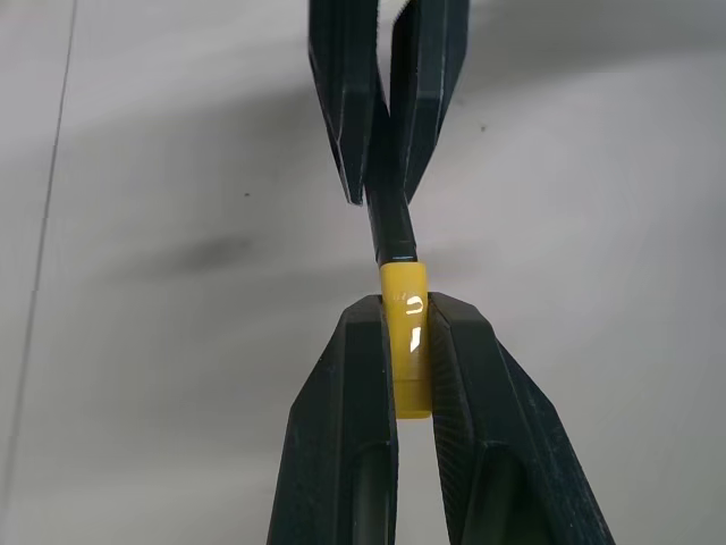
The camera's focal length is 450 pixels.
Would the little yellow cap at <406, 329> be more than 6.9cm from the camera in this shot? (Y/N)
Y
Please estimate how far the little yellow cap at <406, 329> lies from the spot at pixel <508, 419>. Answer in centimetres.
about 3cm
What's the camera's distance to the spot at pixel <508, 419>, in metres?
about 0.06m
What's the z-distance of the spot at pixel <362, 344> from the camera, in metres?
about 0.07m
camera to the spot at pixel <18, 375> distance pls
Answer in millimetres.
about 196mm
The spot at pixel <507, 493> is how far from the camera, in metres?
about 0.06m
